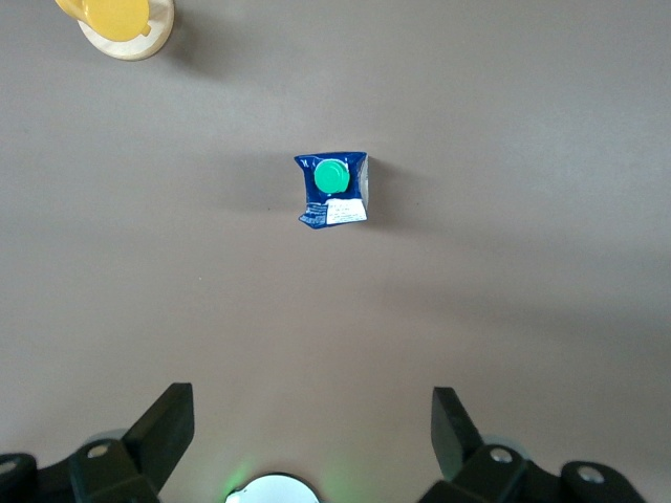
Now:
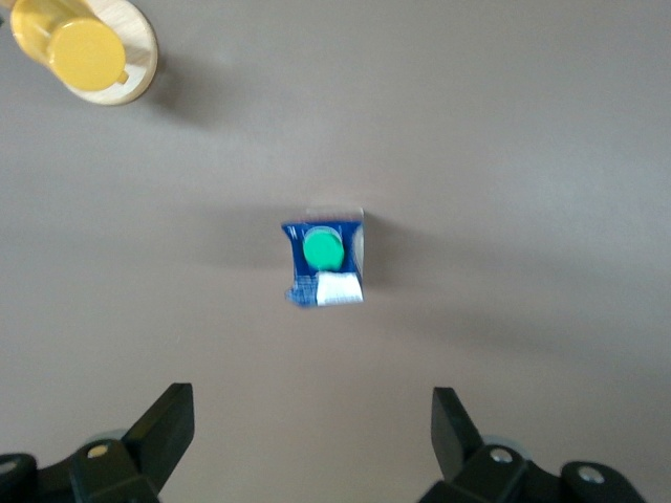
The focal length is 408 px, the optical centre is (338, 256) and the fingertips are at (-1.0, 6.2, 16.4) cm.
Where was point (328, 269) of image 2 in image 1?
[336, 194]
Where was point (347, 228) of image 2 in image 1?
[353, 160]
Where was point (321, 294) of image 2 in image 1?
[330, 217]
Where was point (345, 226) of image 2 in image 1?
[351, 158]
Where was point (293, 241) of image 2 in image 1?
[305, 171]
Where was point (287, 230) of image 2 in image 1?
[300, 162]
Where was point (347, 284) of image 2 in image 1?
[353, 207]
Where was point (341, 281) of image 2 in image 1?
[347, 205]
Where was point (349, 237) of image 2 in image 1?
[355, 167]
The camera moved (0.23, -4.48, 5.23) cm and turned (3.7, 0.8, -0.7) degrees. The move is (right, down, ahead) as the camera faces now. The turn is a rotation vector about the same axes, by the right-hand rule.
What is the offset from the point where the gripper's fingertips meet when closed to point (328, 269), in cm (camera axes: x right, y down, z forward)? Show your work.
Same point in image 1: (336, 194)
Lens distortion: small
With the camera's turn undone = (336, 194) rotated by (-3.7, -0.8, 0.7) degrees = (331, 221)
Parallax in y = 221 − 269 = -48 px
Pixels from centre = 221 − 256 = -35 px
Depth = (focal length × move down − pixels from centre × move ahead) ÷ parallax = (408 × (-4.48) − (-35) × 5.23) ÷ (-48) = (-1827.84 − (-183.05)) ÷ (-48) = -1644.79 ÷ (-48) = 34.3 cm
Right of the camera = (x − centre x) × depth ÷ focal length = (328 − 338) × 34.3 ÷ 408 = -0.8 cm
Down from the camera = (y − centre y) × depth ÷ focal length = (269 − 256) × 34.3 ÷ 408 = 1.1 cm
From the fingertips = (right, down, depth) − fingertips = (-0.8, 1.1, 34.3) − (-1.0, 6.2, 16.4) = (0.2, -5.1, 17.9) cm
Is that point where the fingertips would close? no
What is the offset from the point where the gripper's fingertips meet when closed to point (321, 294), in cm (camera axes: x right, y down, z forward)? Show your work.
Same point in image 1: (330, 217)
Lens distortion: small
With the camera's turn undone = (330, 217) rotated by (-3.7, -0.8, 0.7) degrees = (325, 243)
Parallax in y = 243 − 294 = -51 px
Pixels from centre = 243 − 256 = -13 px
Depth = (focal length × move down − pixels from centre × move ahead) ÷ parallax = (408 × (-4.48) − (-13) × 5.23) ÷ (-51) = (-1827.84 − (-67.99)) ÷ (-51) = -1759.85 ÷ (-51) = 34.5 cm
Right of the camera = (x − centre x) × depth ÷ focal length = (321 − 338) × 34.5 ÷ 408 = -1.4 cm
Down from the camera = (y − centre y) × depth ÷ focal length = (294 − 256) × 34.5 ÷ 408 = 3.2 cm
From the fingertips = (right, down, depth) − fingertips = (-1.4, 3.2, 34.5) − (-1.0, 6.2, 16.4) = (-0.4, -3.0, 18.1) cm
Is that point where the fingertips would close? no
